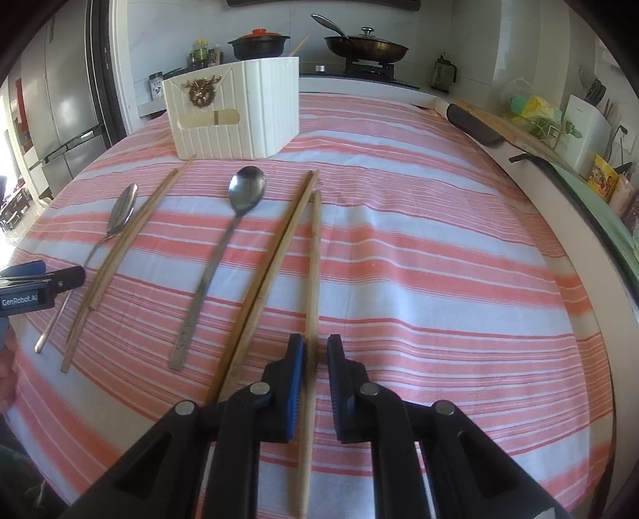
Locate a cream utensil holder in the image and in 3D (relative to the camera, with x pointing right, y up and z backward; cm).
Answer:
(235,116), at (-8.9, 17.9, -22.2)

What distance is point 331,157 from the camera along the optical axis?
268 millimetres

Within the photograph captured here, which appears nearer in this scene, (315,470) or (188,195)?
(315,470)

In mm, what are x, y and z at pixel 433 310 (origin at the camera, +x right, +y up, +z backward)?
(75, -22, -141)

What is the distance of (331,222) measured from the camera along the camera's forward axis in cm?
19.2

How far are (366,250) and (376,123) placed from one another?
330 mm

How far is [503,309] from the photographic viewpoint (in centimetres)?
14.0

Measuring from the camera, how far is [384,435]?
0.175ft

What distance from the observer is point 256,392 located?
7.1 centimetres

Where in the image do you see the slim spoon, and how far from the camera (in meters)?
(223,248), 0.171 meters

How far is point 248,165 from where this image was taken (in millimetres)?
253

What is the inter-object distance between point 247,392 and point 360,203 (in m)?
0.181

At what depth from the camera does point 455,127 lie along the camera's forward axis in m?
0.446

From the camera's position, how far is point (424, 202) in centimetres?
21.5

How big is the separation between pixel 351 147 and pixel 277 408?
1.009ft

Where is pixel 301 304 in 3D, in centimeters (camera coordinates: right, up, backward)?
(-0.8, -1.7, -14.4)

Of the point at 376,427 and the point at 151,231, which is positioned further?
the point at 151,231

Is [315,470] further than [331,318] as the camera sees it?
No

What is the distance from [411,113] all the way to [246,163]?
1.552 feet

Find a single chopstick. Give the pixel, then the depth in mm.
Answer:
[313,280], 153 mm

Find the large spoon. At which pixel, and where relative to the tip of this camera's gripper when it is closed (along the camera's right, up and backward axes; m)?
(115,224), offset (-0.203, 0.089, -0.054)

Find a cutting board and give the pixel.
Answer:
(515, 132)
